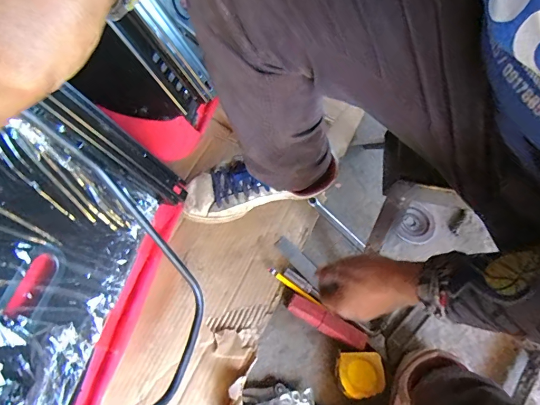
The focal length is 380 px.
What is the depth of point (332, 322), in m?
0.57
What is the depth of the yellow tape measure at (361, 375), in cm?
54.1
